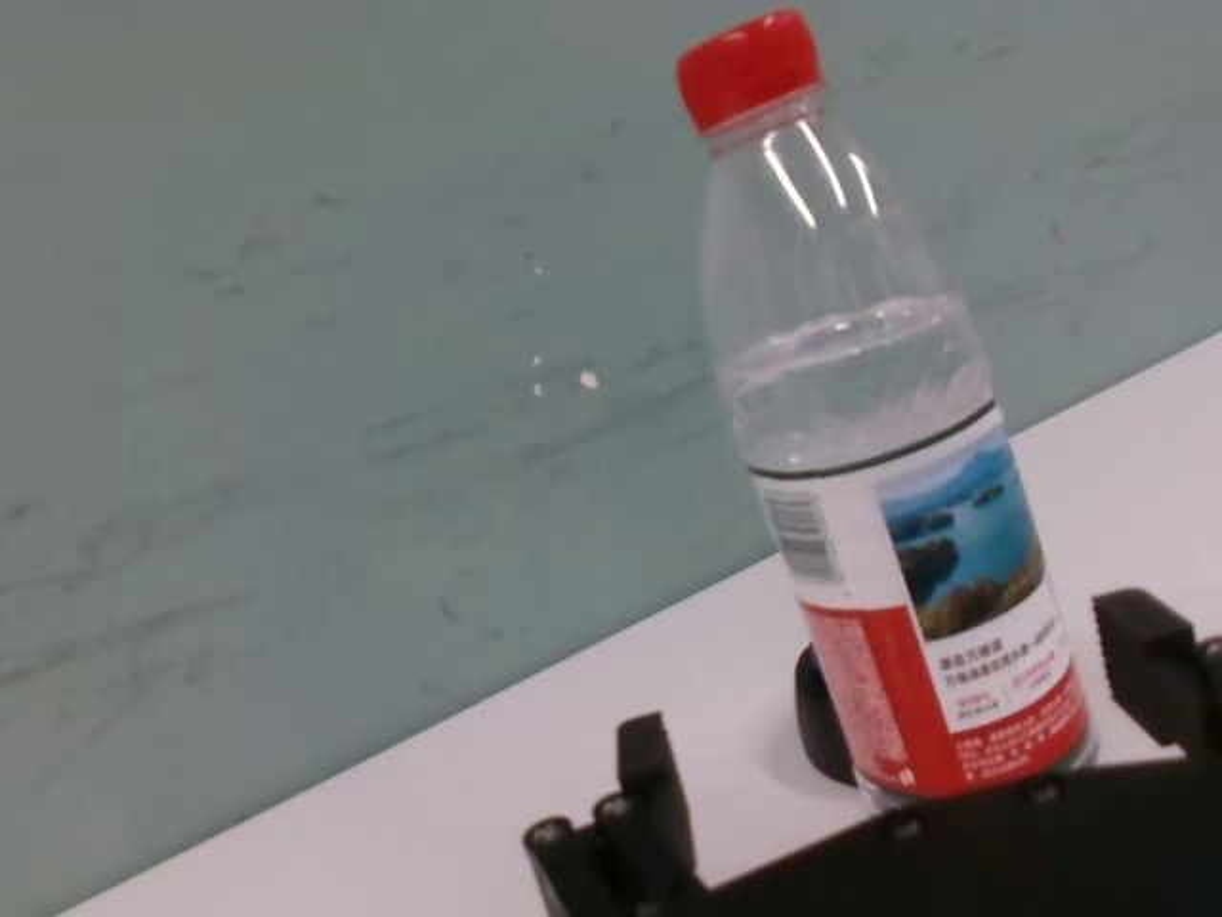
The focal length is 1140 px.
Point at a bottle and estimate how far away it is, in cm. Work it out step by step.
Location: (869, 423)
Edge pixels: (740, 449), (990, 371)
Size in the image = sqrt((990 - 740)^2 + (449 - 371)^2) = 262 px
True size: about 6.2 cm
Distance from the camera = focal length * true size / size in the image = 1140 * 6.2 / 262 = 27.0 cm
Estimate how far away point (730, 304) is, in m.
0.279
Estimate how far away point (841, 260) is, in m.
0.265
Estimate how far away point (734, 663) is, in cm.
49.9
